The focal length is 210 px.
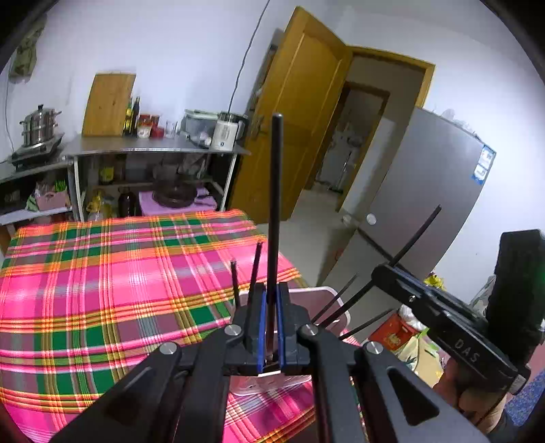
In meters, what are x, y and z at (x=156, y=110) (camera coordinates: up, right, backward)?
(0.866, -0.790, -1.125)

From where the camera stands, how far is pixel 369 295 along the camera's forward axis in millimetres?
1097

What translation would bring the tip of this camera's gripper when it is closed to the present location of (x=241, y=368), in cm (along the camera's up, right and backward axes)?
(-1.6, -1.0, 6.4)

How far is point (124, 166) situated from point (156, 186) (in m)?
0.29

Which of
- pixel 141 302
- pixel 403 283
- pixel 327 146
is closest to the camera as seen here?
pixel 403 283

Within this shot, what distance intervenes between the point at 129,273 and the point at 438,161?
1.20 meters

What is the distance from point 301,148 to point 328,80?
695 mm

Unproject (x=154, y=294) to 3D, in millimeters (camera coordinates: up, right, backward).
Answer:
(-110, -209, -330)

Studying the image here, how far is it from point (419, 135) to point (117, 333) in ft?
4.16

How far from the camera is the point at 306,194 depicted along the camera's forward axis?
3287 millimetres

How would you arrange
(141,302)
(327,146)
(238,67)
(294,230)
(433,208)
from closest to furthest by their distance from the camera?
1. (141,302)
2. (433,208)
3. (238,67)
4. (294,230)
5. (327,146)

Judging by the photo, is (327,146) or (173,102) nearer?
(173,102)

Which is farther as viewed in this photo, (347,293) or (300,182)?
(300,182)

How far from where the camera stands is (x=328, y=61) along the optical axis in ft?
4.09

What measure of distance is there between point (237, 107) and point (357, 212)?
7.123 ft

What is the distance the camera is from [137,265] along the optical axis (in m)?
0.37

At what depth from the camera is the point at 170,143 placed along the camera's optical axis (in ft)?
3.54

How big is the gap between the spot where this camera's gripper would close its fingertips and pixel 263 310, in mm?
36

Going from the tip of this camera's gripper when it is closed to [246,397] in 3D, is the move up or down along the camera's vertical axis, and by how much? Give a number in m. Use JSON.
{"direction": "down", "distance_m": 0.208}

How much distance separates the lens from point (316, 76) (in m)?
1.31

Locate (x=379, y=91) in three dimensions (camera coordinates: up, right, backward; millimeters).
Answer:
(1988, 1537, -2125)

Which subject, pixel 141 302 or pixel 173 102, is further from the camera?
pixel 173 102

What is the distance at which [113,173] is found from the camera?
1.09m

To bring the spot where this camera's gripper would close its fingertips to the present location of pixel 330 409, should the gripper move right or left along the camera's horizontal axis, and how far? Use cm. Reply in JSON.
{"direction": "right", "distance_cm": 1.7}

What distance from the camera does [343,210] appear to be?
9.872ft

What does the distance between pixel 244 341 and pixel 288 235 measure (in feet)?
6.50

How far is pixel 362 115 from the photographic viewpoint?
2.78 m
